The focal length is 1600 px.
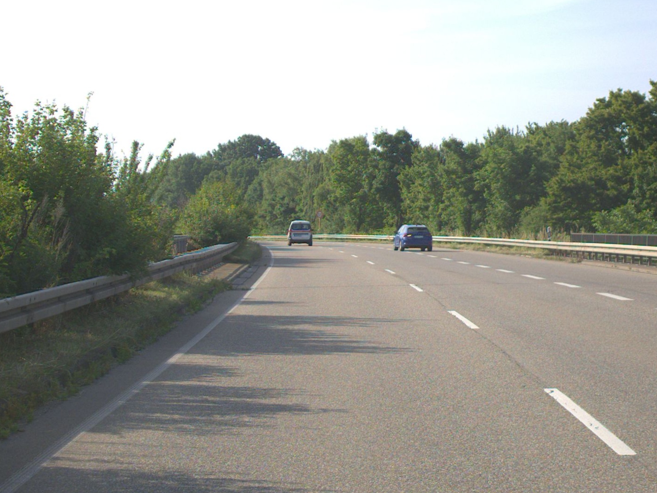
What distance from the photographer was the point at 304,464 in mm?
10117

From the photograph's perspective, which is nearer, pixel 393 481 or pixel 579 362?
pixel 393 481

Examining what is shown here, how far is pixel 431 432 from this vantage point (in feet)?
37.9

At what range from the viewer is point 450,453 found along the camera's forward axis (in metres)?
10.5

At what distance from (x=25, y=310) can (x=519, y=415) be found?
489 centimetres

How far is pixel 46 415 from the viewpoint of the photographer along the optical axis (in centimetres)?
1199

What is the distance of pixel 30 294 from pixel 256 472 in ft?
23.7

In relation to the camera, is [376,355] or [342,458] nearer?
[342,458]

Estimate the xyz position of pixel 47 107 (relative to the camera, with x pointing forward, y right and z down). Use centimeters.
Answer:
(1990, -348, -170)

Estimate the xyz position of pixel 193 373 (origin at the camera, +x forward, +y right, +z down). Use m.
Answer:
(15.89, -1.33, 1.25)

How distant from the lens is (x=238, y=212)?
54.6m

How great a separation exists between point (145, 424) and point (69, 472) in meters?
2.27

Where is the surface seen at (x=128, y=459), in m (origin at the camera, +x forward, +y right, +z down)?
(10.21, -1.27, 1.34)

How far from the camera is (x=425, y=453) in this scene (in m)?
10.6

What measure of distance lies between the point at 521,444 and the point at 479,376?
4.44m

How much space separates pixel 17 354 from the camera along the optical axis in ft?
49.3

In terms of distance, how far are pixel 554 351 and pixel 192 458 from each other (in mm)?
8939

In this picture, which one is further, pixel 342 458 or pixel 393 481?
pixel 342 458

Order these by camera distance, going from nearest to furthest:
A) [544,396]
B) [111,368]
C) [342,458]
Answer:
[342,458], [544,396], [111,368]

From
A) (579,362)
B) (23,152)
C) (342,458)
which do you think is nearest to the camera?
(342,458)

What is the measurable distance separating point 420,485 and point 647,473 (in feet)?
4.79

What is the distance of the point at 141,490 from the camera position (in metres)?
9.12

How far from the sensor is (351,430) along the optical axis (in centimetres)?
1168
